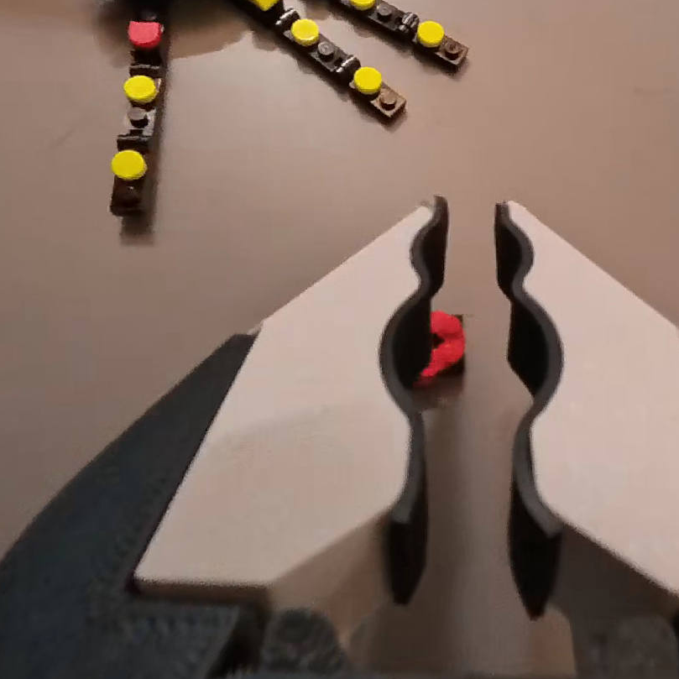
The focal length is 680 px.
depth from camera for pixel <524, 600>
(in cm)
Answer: about 16.3 centimetres
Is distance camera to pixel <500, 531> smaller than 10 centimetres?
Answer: no
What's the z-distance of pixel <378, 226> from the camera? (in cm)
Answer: about 19.1 centimetres
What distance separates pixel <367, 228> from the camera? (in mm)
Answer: about 191 millimetres
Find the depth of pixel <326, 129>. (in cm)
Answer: about 19.9 centimetres
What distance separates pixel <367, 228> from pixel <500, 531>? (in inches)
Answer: about 3.5 inches
